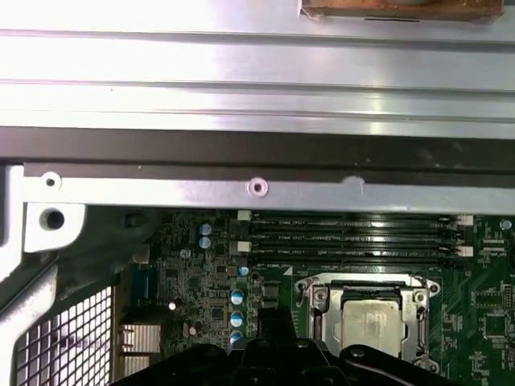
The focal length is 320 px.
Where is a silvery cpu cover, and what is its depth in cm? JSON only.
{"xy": [366, 283], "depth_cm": 22.1}
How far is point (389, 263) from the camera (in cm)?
22.3
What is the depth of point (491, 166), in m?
0.075
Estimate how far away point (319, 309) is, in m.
0.219
